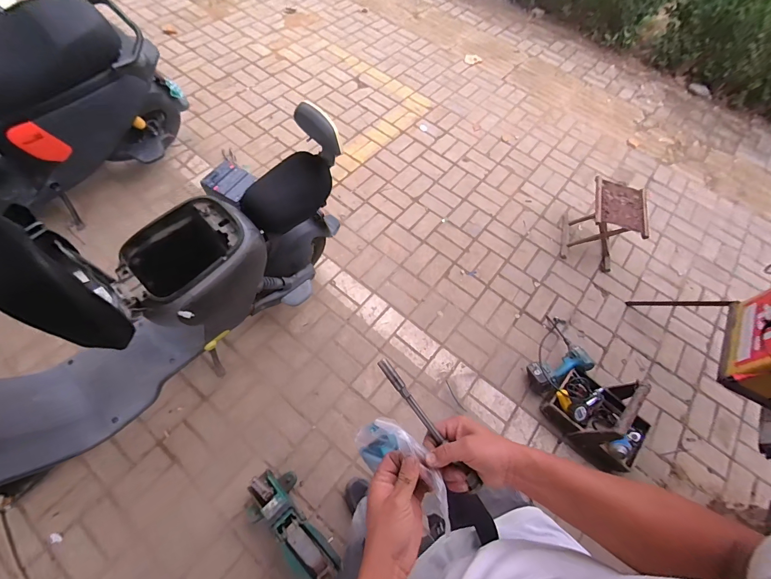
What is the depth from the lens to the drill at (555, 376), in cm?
139.9
